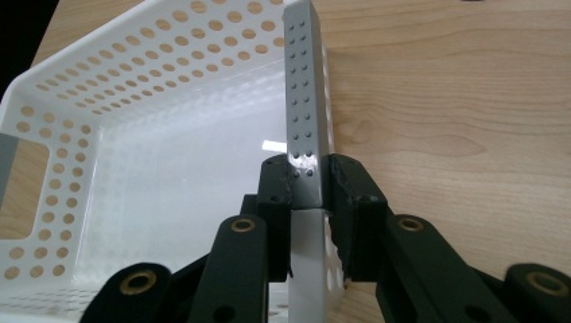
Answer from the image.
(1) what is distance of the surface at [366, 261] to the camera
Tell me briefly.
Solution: The camera is 74 mm from the surface at [366, 261].
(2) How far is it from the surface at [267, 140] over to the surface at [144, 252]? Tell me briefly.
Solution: Approximately 130 mm.
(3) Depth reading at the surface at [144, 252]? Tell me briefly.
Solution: It's 223 mm away.
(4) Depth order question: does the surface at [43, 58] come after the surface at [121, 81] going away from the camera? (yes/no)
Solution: Yes.
